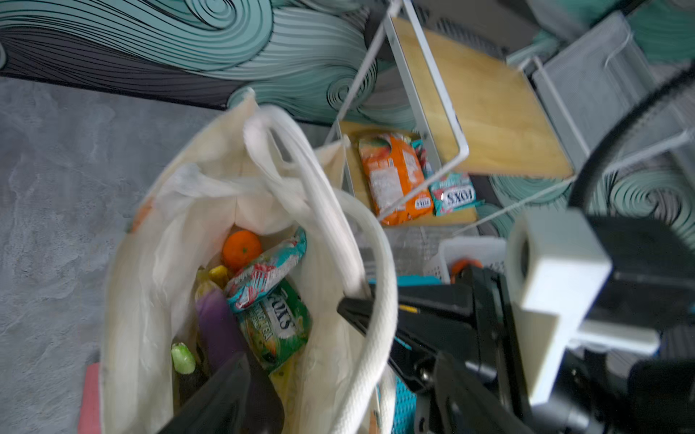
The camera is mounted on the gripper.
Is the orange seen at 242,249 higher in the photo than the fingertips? Yes.
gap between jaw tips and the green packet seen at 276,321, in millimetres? About 257 mm straight-line.
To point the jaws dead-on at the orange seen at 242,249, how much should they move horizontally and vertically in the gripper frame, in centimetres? You'd move 15.7 cm left and 12.5 cm down.
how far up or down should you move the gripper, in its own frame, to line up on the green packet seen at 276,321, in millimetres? It's 168 mm down in the gripper's frame.
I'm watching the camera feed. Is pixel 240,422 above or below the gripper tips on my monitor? In the 2D image, pixel 240,422 is below the gripper tips.
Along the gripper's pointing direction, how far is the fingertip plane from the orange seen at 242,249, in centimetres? Something like 27.7 cm.
